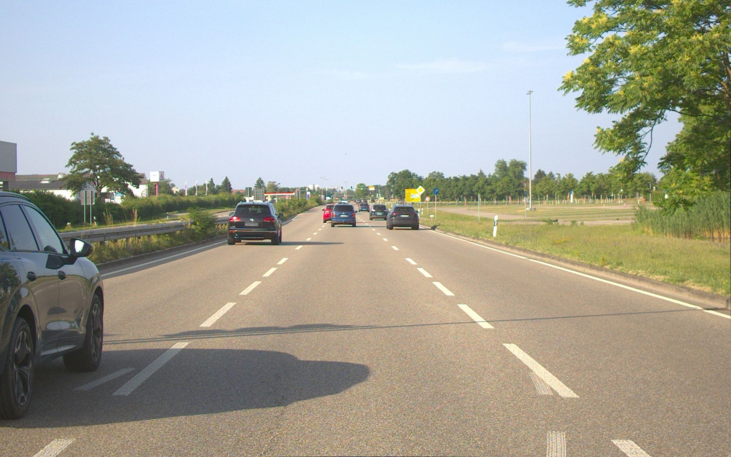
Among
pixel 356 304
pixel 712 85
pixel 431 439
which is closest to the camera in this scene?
pixel 431 439

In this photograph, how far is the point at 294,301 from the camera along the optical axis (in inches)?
823

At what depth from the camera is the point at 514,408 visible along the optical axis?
32.5 feet

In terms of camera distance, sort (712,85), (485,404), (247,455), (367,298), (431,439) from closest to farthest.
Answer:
(247,455), (431,439), (485,404), (367,298), (712,85)

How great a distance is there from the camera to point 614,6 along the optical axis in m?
35.1

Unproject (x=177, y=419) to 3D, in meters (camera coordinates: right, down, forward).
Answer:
(-1.32, 1.38, 9.28)

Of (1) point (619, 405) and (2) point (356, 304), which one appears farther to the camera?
(2) point (356, 304)

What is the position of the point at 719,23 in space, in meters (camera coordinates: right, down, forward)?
(9.13, -5.10, 33.48)

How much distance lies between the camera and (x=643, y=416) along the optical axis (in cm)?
962

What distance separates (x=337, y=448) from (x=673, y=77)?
27856 millimetres

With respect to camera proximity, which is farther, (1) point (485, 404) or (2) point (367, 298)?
(2) point (367, 298)

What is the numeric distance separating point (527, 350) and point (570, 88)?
23.8 metres

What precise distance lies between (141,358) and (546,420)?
4985 millimetres

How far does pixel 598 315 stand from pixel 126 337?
716cm

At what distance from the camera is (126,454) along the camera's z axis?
804cm

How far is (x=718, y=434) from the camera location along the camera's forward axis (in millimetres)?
8975

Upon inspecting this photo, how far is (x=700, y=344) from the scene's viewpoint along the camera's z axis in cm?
1482

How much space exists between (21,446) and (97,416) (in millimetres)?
1249

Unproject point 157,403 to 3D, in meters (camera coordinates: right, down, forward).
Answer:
(-1.58, 1.37, 10.03)

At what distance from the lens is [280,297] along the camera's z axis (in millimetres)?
21452

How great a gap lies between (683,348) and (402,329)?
3.52 metres

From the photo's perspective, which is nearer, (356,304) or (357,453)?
(357,453)

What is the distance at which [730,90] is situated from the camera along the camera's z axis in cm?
3390
